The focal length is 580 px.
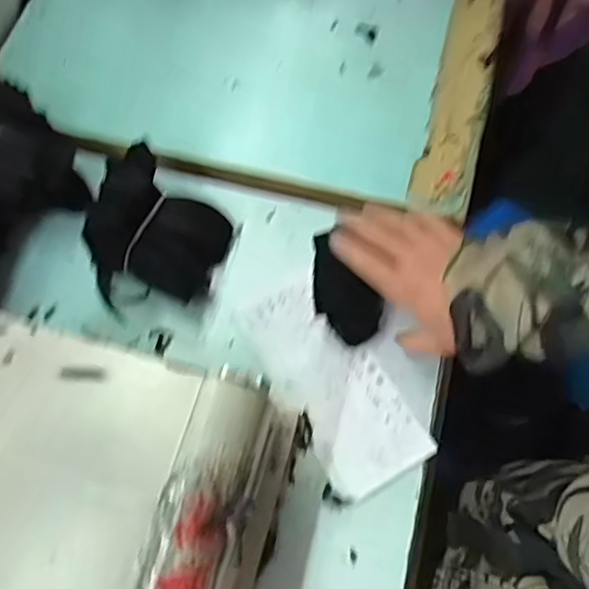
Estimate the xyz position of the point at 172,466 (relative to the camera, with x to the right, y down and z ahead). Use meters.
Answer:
(-0.077, 0.108, 0.362)

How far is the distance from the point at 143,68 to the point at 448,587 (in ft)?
1.912

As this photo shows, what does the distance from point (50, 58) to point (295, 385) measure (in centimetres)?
41.5

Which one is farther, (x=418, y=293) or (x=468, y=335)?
(x=418, y=293)

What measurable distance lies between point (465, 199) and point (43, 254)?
42.2 centimetres

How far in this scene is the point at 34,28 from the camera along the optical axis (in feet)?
1.885

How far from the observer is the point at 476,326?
408mm

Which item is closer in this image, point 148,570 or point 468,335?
point 148,570

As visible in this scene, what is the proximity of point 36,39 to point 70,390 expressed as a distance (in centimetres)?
39.0

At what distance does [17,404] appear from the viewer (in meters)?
0.378

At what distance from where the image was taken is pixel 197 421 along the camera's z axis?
370 millimetres

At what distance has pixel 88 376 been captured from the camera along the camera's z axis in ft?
1.264

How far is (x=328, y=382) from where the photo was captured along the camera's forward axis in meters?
0.522

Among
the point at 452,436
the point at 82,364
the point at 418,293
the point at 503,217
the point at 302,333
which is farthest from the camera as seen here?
the point at 452,436

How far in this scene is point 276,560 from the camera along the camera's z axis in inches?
18.57

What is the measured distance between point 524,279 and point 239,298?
0.864 ft

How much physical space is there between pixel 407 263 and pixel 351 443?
0.164 metres

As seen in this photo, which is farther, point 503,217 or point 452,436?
point 452,436

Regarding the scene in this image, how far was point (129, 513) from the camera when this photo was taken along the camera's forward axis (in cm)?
35.7

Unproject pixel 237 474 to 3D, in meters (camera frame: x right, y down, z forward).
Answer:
(-0.037, 0.117, 0.374)

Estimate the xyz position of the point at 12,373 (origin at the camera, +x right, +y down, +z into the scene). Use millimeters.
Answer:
(-188, 53, 385)

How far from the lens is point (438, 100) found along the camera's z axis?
2.023 ft

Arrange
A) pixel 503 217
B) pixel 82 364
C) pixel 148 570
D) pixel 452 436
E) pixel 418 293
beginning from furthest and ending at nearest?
pixel 452 436
pixel 503 217
pixel 418 293
pixel 82 364
pixel 148 570
